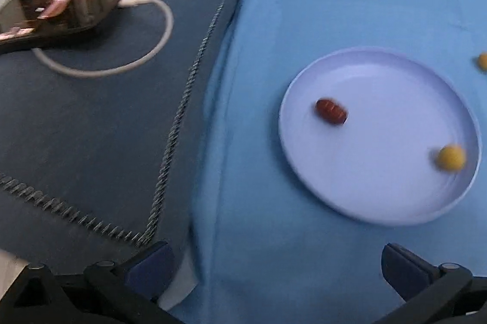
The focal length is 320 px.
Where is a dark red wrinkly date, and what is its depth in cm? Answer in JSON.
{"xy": [331, 111], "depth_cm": 29.9}
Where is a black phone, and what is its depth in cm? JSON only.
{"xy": [57, 12], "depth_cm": 18.0}
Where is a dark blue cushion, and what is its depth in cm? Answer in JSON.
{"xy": [96, 122], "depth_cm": 18.4}
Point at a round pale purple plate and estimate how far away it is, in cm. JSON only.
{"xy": [380, 207], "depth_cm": 27.1}
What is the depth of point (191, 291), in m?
0.238
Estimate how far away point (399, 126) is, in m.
0.307
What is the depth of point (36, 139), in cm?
15.7
